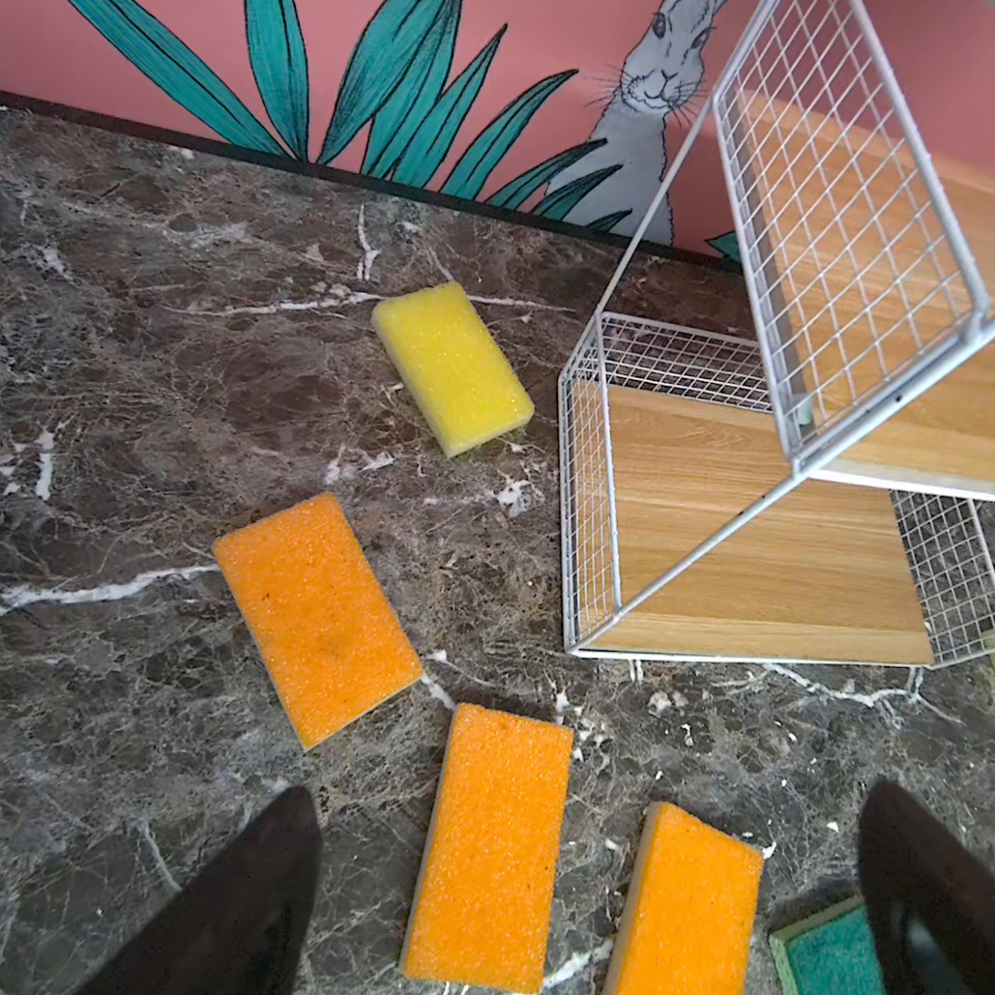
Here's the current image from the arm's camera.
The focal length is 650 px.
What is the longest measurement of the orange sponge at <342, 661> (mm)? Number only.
116
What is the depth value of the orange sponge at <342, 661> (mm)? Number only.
352
